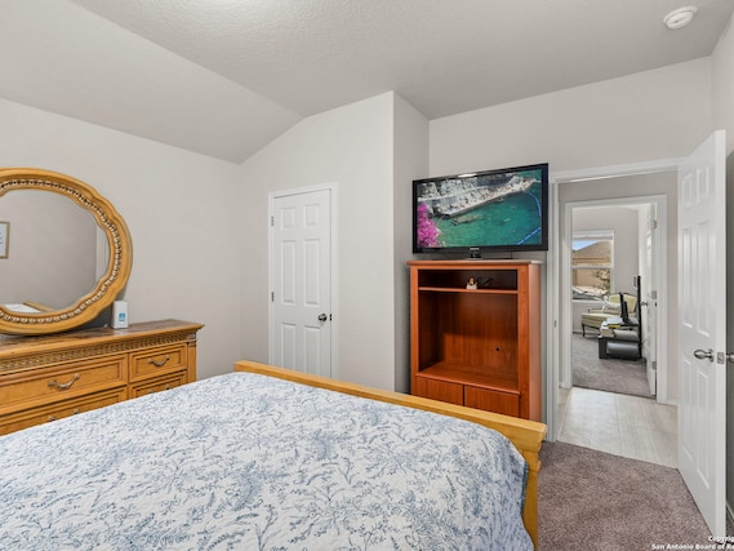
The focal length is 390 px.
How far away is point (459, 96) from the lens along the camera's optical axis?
3075 millimetres

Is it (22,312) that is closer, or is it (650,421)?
(22,312)

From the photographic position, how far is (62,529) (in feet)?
2.86

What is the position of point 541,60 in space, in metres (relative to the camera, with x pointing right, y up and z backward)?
(1.10, 1.37, -2.56)

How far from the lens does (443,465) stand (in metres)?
1.19

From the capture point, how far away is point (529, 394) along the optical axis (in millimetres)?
2570

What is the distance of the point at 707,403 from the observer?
205 cm

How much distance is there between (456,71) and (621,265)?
6392 mm

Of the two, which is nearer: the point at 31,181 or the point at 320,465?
the point at 320,465

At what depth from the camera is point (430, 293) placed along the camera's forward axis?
3.18 m

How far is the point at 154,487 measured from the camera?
3.45ft

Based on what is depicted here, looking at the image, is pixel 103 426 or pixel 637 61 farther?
pixel 637 61

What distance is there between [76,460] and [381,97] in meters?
2.87

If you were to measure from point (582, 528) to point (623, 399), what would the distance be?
2.49m

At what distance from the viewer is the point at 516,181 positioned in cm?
272

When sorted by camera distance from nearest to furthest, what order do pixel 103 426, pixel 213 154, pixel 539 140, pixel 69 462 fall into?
pixel 69 462 < pixel 103 426 < pixel 539 140 < pixel 213 154

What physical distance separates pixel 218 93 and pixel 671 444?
428cm

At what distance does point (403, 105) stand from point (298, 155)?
1.02 m

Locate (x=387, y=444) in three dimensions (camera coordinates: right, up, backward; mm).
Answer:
(66, -564, -1320)

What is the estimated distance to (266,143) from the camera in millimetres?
3703

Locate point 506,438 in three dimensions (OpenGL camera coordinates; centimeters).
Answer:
(52, -61, -151)

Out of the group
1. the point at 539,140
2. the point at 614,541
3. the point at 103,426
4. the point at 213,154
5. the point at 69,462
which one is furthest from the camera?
the point at 213,154

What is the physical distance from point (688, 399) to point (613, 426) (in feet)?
3.78
